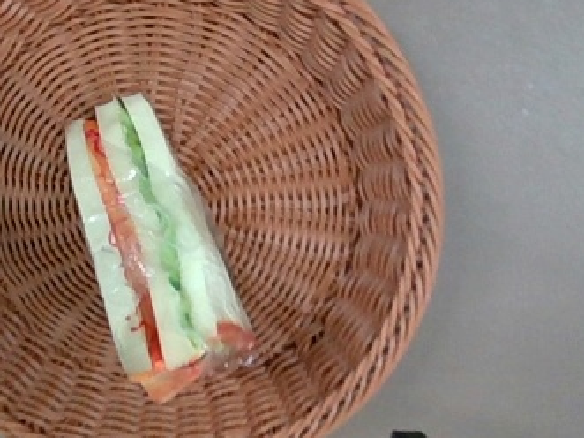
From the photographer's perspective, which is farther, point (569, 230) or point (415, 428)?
point (415, 428)

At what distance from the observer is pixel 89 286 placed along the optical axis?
0.384 meters

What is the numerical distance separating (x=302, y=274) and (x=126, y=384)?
0.124 m

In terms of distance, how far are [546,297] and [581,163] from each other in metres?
0.077

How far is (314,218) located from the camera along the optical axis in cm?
37.3

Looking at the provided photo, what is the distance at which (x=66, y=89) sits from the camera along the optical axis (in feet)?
1.181

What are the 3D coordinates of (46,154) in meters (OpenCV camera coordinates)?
(-0.135, -0.035, 0.367)

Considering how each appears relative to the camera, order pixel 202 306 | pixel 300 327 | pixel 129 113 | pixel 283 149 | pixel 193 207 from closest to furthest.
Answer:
pixel 202 306 < pixel 193 207 < pixel 129 113 < pixel 283 149 < pixel 300 327

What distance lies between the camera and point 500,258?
1.283ft

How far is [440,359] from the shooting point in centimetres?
40.4

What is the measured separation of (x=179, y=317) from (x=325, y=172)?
0.129 metres

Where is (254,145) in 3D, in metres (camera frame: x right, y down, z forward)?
(-0.020, -0.039, 0.365)

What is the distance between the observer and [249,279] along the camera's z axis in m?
0.381

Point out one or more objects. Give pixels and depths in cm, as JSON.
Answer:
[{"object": "basket", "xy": [329, 55], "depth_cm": 33.8}, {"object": "sandwich", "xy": [149, 249], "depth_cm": 29.8}]

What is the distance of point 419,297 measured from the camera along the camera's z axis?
1.103 feet

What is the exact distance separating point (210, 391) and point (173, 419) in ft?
0.086

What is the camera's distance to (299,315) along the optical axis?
38.8 centimetres

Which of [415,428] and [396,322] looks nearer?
[396,322]
